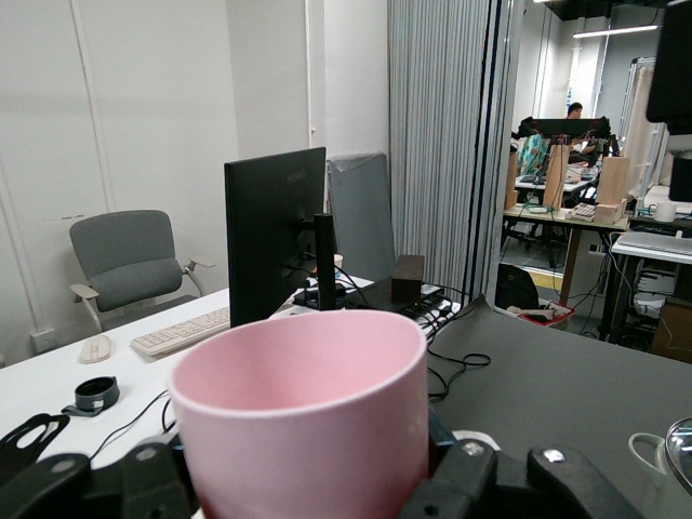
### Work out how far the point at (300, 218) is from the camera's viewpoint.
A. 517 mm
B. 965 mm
B

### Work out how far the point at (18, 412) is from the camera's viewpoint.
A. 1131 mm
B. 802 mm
B

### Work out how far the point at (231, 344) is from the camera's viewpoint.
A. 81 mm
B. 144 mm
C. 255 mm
B

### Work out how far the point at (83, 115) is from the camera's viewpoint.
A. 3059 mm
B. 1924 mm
B

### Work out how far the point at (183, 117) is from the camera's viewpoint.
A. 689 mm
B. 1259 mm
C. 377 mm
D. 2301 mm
D

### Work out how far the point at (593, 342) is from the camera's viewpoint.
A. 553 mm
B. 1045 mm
B

